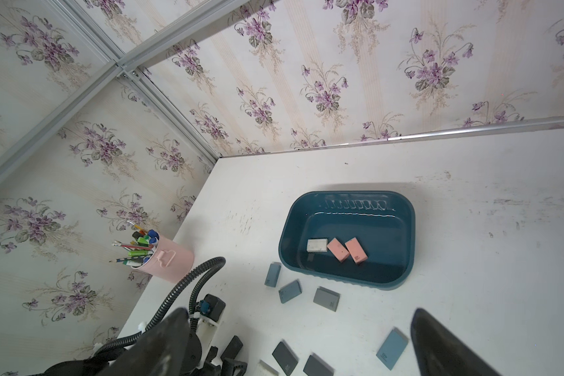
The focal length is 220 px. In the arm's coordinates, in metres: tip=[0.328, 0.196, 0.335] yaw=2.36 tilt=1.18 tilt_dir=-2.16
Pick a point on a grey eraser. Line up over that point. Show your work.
Grey eraser: at (327, 298)
Where the gripper would land: (390, 368)
Error right in the picture ~ -0.087 m
Error up in the picture ~ 0.099 m
Picture right, in the arm's axes = (cos(yaw), sin(yaw)) = (cos(2.36), sin(2.36)) = (-0.710, 0.704)
Picture up, in the arm's axes = (-sin(yaw), cos(yaw)) = (-0.704, -0.710)
Move = error right * picture right + error up * picture up = -0.087 * (-0.710, 0.704) + 0.099 * (-0.704, -0.710) = (-0.008, -0.132) m
Goal = tip + move = (0.328, 0.196) + (-0.008, -0.132) = (0.320, 0.064) m
Distance to move = sqrt((-0.008)**2 + (-0.132)**2) = 0.132 m
Lined up before the move (within 0.02 m)? 0.132 >= 0.02, so no
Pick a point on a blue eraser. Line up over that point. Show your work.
Blue eraser: at (389, 353)
Where the gripper would land: (390, 368)
Error right in the picture ~ 0.001 m
Error up in the picture ~ 0.017 m
Picture right, in the arm's axes = (cos(yaw), sin(yaw)) = (cos(2.36), sin(2.36)) = (-0.710, 0.704)
Picture up, in the arm's axes = (-sin(yaw), cos(yaw)) = (-0.704, -0.710)
Move = error right * picture right + error up * picture up = 0.001 * (-0.710, 0.704) + 0.017 * (-0.704, -0.710) = (-0.013, -0.011) m
Goal = tip + move = (0.328, 0.196) + (-0.013, -0.011) = (0.315, 0.185) m
Distance to move = sqrt((-0.013)**2 + (-0.011)**2) = 0.017 m
Lined up before the move (within 0.02 m)? 0.017 < 0.02, so yes
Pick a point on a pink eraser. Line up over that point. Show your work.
Pink eraser: at (354, 247)
Where the gripper would land: (390, 368)
Error right in the picture ~ -0.023 m
Error up in the picture ~ 0.180 m
Picture right, in the arm's axes = (cos(yaw), sin(yaw)) = (cos(2.36), sin(2.36)) = (-0.710, 0.704)
Picture up, in the arm's axes = (-sin(yaw), cos(yaw)) = (-0.704, -0.710)
Move = error right * picture right + error up * picture up = -0.023 * (-0.710, 0.704) + 0.180 * (-0.704, -0.710) = (-0.110, -0.144) m
Goal = tip + move = (0.328, 0.196) + (-0.110, -0.144) = (0.218, 0.052) m
Distance to move = sqrt((-0.110)**2 + (-0.144)**2) = 0.181 m
Lined up before the move (within 0.02 m)? 0.181 >= 0.02, so no
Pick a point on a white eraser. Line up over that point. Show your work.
White eraser: at (316, 244)
Where the gripper would land: (390, 368)
Error right in the picture ~ -0.100 m
Error up in the picture ~ 0.201 m
Picture right, in the arm's axes = (cos(yaw), sin(yaw)) = (cos(2.36), sin(2.36)) = (-0.710, 0.704)
Picture up, in the arm's axes = (-sin(yaw), cos(yaw)) = (-0.704, -0.710)
Move = error right * picture right + error up * picture up = -0.100 * (-0.710, 0.704) + 0.201 * (-0.704, -0.710) = (-0.071, -0.213) m
Goal = tip + move = (0.328, 0.196) + (-0.071, -0.213) = (0.257, -0.017) m
Distance to move = sqrt((-0.071)**2 + (-0.213)**2) = 0.225 m
Lined up before the move (within 0.02 m)? 0.225 >= 0.02, so no
